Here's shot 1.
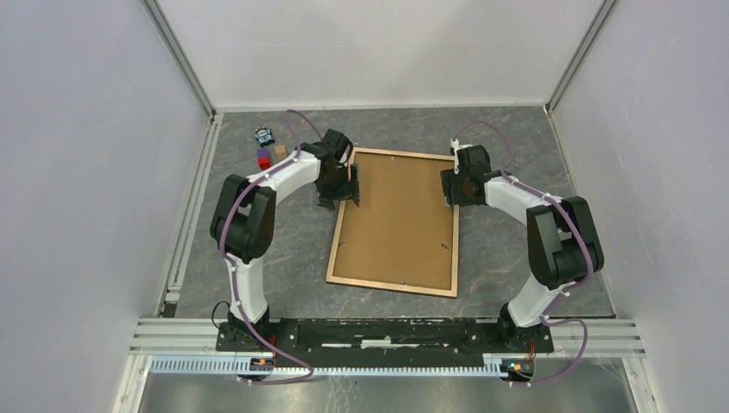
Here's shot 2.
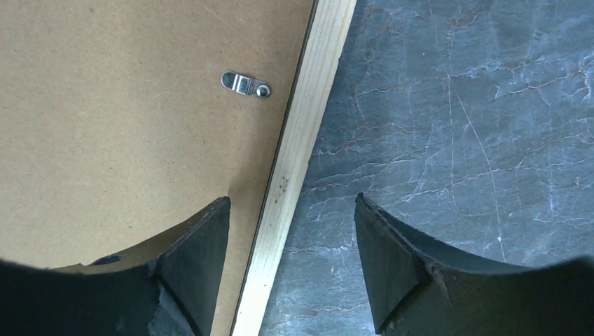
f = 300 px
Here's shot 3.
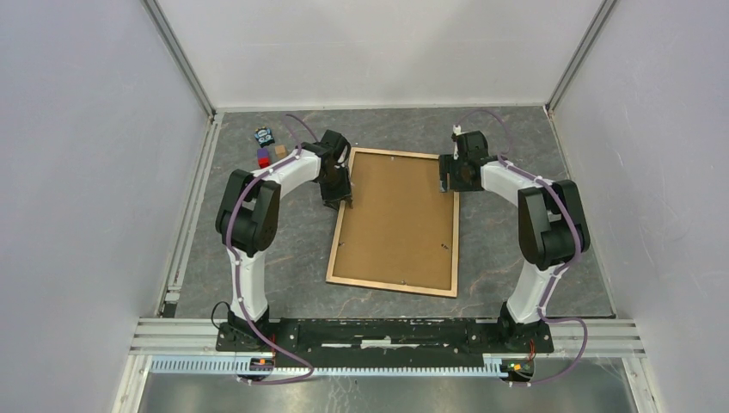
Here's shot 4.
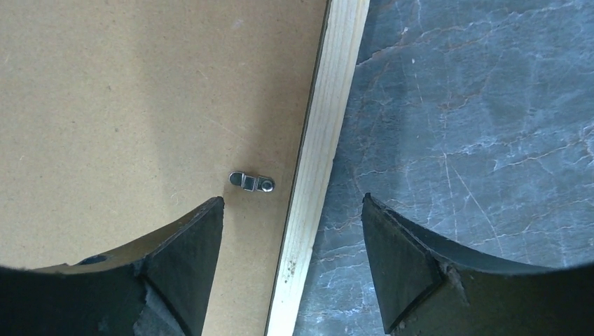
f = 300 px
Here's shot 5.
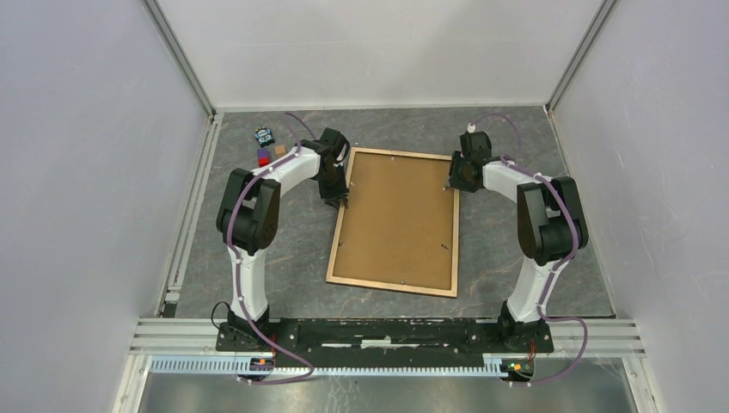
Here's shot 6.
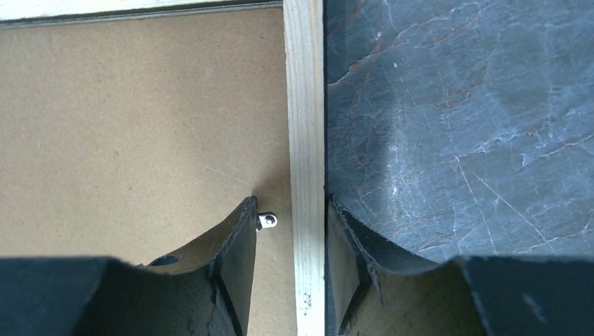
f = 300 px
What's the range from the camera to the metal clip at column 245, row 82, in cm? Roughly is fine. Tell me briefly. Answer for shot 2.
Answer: Looks like 14cm.
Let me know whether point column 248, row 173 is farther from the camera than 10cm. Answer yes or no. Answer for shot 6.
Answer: yes
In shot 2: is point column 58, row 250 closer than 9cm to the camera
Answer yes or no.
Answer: no
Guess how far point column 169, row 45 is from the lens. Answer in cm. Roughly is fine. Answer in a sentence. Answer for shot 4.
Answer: Point column 169, row 45 sits about 14cm away.
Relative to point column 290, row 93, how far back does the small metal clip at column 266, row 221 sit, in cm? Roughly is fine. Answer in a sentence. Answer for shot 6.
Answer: The small metal clip at column 266, row 221 is 3cm farther back.
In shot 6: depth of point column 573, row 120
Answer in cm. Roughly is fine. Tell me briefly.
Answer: Somewhere near 13cm.
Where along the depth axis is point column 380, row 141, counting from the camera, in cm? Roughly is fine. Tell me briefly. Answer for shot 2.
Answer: Close to 16cm.
